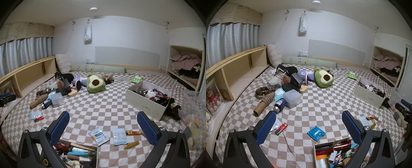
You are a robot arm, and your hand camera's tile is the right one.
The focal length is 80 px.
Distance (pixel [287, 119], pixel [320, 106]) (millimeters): 235
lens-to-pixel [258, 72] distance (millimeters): 773
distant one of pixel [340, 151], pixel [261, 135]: pixel [340, 151]
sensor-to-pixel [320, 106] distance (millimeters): 516
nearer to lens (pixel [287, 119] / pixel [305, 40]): pixel [287, 119]
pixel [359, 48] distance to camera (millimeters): 1159
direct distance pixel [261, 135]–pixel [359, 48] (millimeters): 1730
